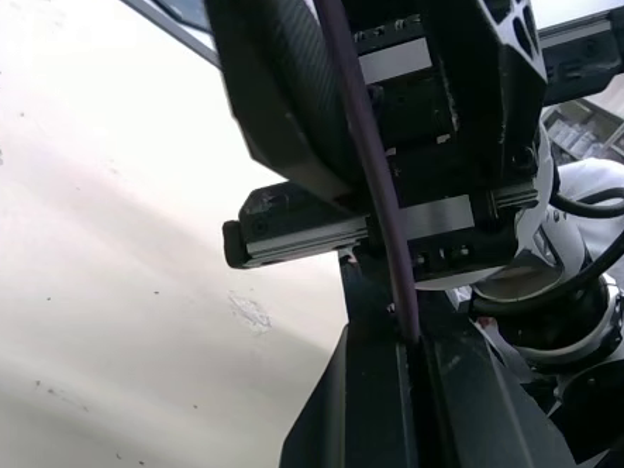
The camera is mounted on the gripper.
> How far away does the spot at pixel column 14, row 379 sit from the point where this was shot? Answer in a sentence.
I'd say 18.3 centimetres.
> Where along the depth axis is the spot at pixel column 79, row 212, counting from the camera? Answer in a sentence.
The spot at pixel column 79, row 212 sits about 27.6 centimetres away.
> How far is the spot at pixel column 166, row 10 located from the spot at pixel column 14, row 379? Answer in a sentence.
The distance is about 68.5 centimetres.
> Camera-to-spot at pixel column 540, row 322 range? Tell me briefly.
Roughly 27.0 centimetres from the viewpoint.
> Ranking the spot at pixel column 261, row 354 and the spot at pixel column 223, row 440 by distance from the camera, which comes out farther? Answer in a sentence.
The spot at pixel column 261, row 354 is further away.
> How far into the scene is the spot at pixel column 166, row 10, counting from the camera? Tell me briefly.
Looks like 77.0 centimetres.
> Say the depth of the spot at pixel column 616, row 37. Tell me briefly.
12.1 centimetres from the camera.
